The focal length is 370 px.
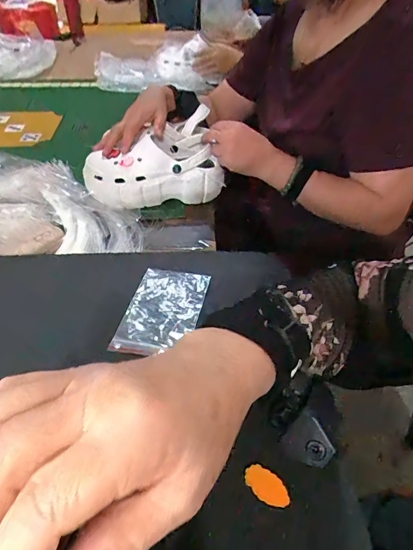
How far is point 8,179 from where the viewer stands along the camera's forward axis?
748mm

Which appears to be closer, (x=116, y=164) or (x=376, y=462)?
(x=376, y=462)

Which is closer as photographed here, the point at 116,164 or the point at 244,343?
the point at 244,343

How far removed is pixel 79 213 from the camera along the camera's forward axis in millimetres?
665

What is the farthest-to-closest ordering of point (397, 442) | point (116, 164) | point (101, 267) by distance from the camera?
point (116, 164), point (101, 267), point (397, 442)

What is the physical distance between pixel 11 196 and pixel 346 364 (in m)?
0.655

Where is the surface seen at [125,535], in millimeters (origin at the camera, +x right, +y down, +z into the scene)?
(-29, 95, 136)

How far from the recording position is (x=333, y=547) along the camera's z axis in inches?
9.66

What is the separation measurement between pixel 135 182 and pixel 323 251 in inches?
15.79

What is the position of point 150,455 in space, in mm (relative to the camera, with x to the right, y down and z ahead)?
(-19, 63, 130)

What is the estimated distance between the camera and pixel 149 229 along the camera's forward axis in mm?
661

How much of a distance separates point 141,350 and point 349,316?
0.586 ft

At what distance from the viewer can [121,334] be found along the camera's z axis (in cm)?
34.4

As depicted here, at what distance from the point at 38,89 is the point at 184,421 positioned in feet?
4.796

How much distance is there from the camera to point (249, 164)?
668 millimetres

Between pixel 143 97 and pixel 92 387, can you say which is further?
pixel 143 97

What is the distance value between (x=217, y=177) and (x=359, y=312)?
1.501 ft

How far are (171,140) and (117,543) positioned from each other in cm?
71.9

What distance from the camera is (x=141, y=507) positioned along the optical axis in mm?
142

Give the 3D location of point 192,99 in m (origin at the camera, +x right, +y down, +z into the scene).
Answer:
(-0.031, -0.383, 0.814)

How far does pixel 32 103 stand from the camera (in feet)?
4.324

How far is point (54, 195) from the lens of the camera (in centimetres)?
68.8

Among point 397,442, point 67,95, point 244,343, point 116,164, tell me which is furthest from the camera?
point 67,95
